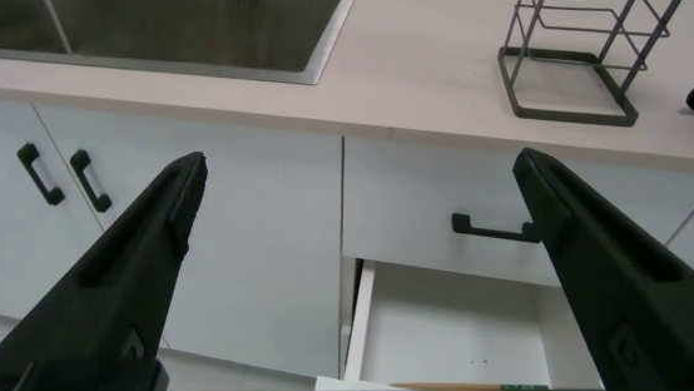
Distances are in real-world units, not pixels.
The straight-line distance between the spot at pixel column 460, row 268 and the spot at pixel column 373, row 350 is 20.8 centimeters.
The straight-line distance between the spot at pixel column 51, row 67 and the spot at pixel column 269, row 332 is 52.8 centimeters.
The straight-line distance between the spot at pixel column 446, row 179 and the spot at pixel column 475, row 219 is 7.2 centimeters.
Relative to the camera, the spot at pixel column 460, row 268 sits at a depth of 54.7 centimeters.
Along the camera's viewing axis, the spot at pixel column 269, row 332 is 74.0 centimeters out.
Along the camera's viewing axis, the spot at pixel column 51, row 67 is 47.7 centimeters out.
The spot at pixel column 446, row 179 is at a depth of 44.8 centimeters.
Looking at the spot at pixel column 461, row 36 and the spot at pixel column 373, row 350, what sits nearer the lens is the spot at pixel column 461, row 36.
